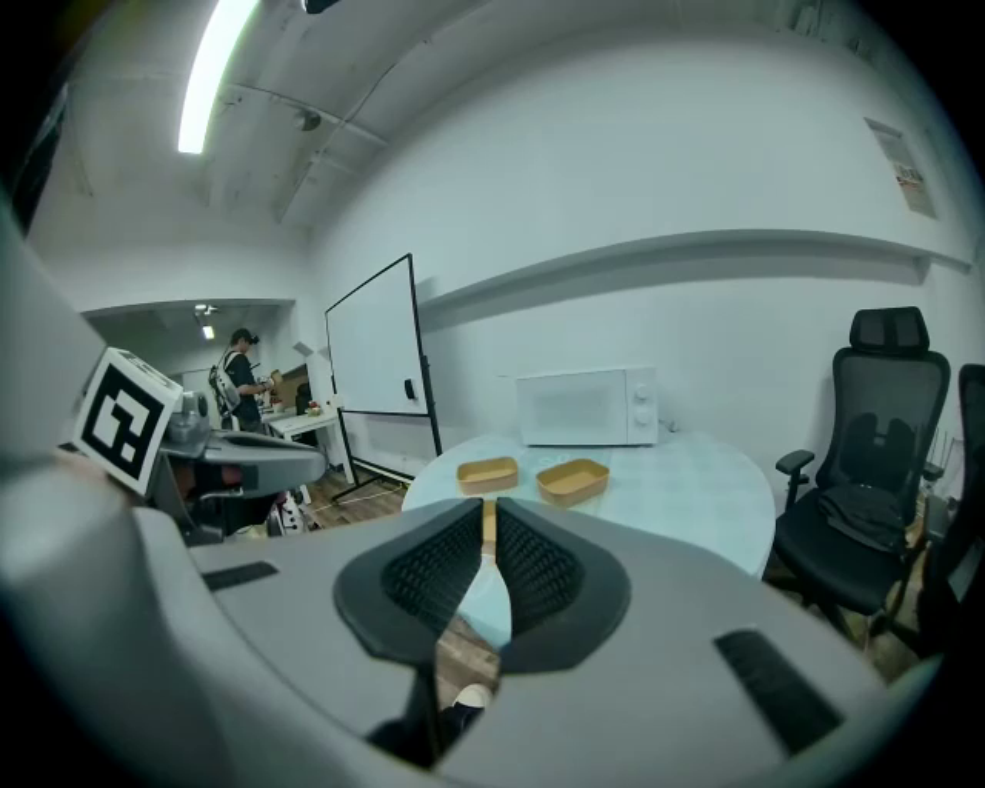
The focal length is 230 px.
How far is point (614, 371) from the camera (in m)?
0.65
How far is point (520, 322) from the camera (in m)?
1.18
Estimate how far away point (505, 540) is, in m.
0.09
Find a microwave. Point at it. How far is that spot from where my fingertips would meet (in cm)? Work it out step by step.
Where the fingertips would meet: pixel (477, 497), depth ≈ 10.7 cm
Microwave: pixel (593, 407), depth ≈ 70.0 cm
Forward = object depth - fingertip depth = 70.0 - 10.7 = 59.3 cm
Right of the fingertips ≈ 32.8 cm
Down from the fingertips ≈ 0.5 cm
Straight-line distance = √(forward² + right² + down²) = √(59.3² + 32.8² + 0.5²) = 67.8 cm
